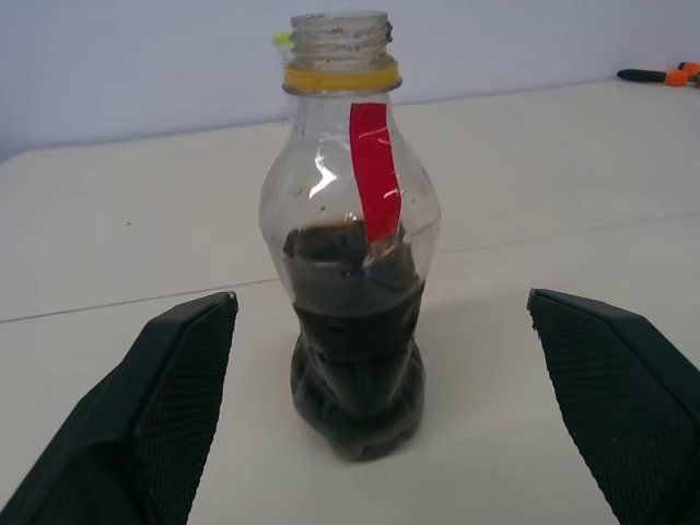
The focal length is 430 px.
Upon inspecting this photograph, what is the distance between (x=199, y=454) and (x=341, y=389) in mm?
93

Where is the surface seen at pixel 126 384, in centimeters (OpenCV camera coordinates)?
(-3.3, 1.8, 6.2)

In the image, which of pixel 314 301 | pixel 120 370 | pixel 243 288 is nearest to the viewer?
pixel 120 370

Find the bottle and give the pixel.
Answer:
(353, 263)

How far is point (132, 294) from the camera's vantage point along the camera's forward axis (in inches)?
11.90

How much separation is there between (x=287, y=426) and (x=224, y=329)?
0.12 metres

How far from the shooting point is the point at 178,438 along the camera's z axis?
0.222ft

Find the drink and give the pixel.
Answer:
(356,371)

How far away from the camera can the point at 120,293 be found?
1.000ft

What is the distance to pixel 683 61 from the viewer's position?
2.282 ft

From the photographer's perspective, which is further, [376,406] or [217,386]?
[376,406]

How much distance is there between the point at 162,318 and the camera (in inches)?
3.04

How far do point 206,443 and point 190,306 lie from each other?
2.6cm

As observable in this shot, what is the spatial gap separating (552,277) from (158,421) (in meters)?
0.27

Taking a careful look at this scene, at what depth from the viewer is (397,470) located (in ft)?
0.59

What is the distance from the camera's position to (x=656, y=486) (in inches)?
2.47

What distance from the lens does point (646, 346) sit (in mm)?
68

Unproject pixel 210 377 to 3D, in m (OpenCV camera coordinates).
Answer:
(-0.027, 0.022, 0.082)

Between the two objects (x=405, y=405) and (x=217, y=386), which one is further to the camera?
(x=405, y=405)
